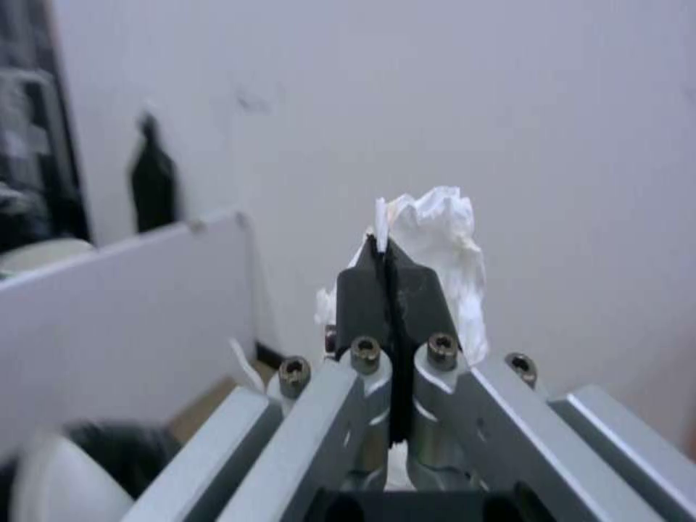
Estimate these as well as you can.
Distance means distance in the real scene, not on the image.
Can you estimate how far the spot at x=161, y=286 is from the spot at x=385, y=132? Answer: 634 millimetres.
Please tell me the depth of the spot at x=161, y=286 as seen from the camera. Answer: 910 millimetres.
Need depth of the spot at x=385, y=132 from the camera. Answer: 819 millimetres.
